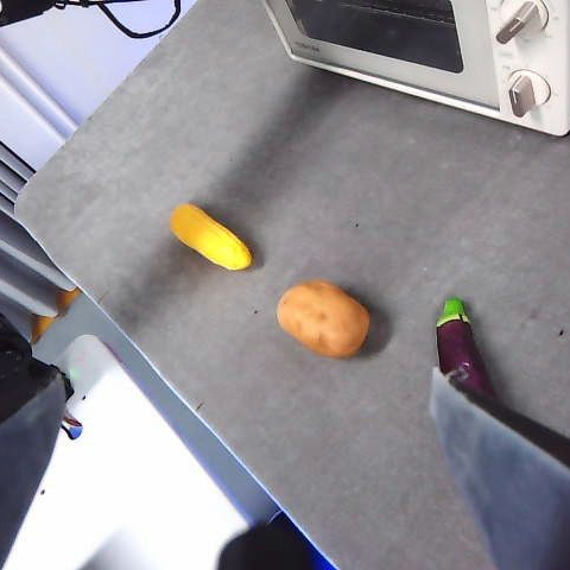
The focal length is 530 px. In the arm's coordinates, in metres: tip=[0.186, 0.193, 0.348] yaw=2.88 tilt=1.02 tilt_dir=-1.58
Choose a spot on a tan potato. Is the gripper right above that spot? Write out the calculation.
Tan potato: pixel (318, 314)
Spot straight below the gripper: (426, 563)
Error right in the image ≈ -0.051 m
Error up in the image ≈ 0.188 m
Image right, in the arm's axes = (cos(yaw), sin(yaw)) = (cos(2.88), sin(2.88)) = (-0.966, 0.259)
Image up, in the arm's axes = (-sin(yaw), cos(yaw)) = (-0.259, -0.966)
Move = error right × image right + error up × image up = -0.051 × (-0.966, 0.259) + 0.188 × (-0.259, -0.966) = (0.001, -0.195) m
Goal = tip + move = (0.186, 0.193) + (0.001, -0.195) = (0.187, -0.002) m
Distance to move = √(0.001² + (-0.195)²) = 0.195 m
Lined up (within 0.02 m)? 0.195 ≥ 0.02, so no
